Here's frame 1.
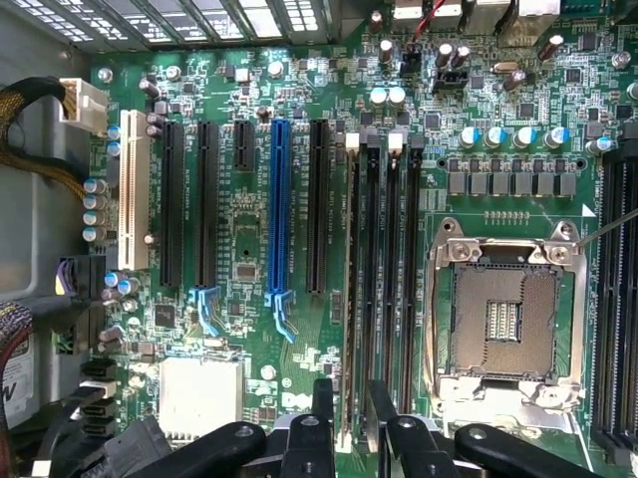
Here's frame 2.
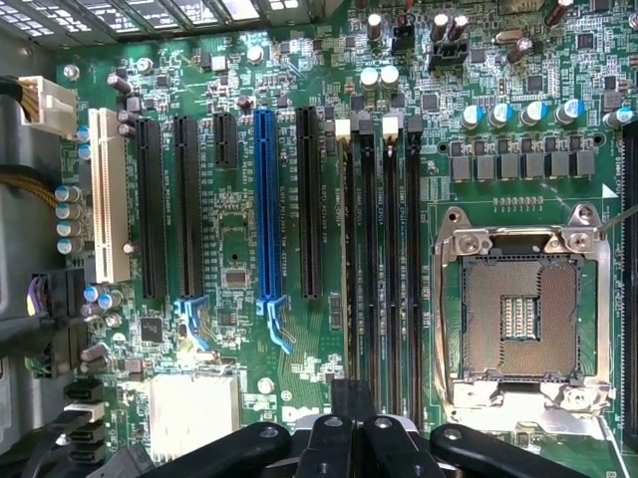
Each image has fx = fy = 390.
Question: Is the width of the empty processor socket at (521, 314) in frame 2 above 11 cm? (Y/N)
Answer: N.

